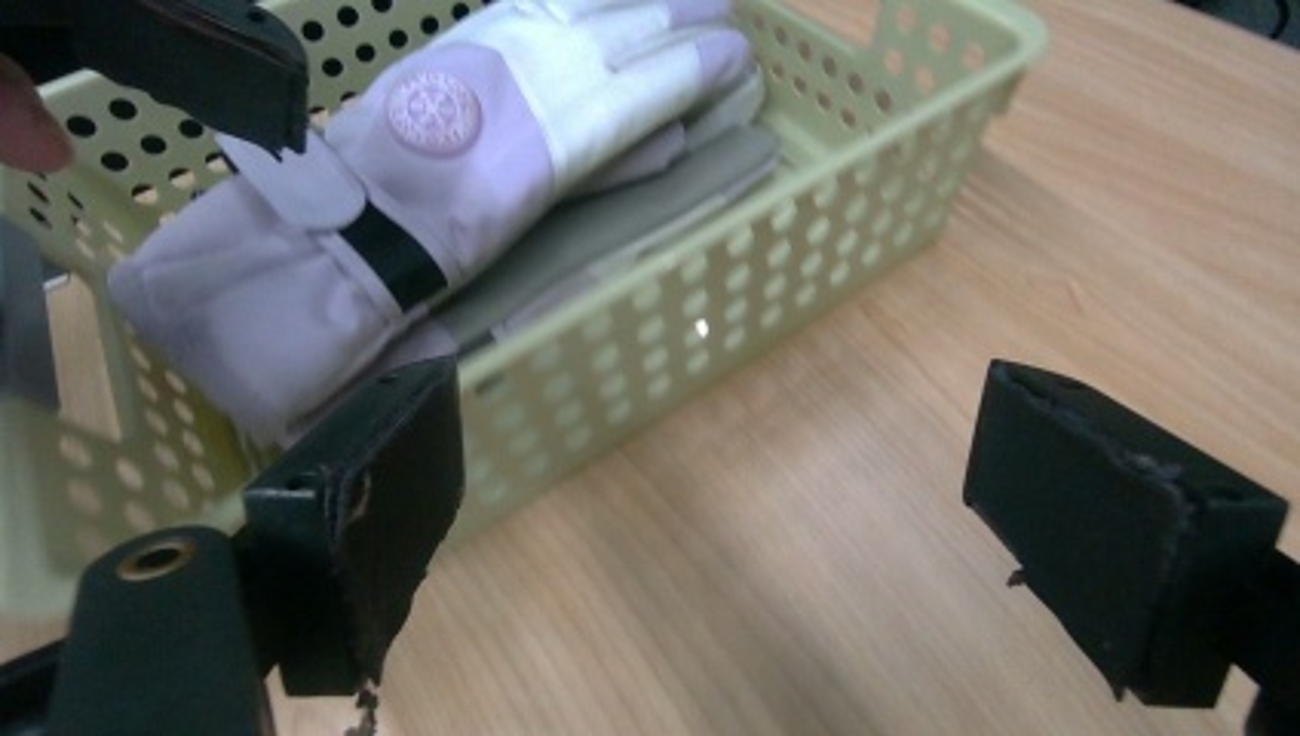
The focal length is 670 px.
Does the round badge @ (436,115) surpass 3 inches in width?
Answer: No.
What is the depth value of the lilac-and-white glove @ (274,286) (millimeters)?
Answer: 187 millimeters.
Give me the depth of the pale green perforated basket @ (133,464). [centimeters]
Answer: About 16.9 centimeters.
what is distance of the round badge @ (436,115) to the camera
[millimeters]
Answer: The camera is 218 millimeters from the round badge @ (436,115).
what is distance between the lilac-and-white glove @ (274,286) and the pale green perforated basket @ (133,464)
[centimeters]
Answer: Approximately 5.7 centimeters.
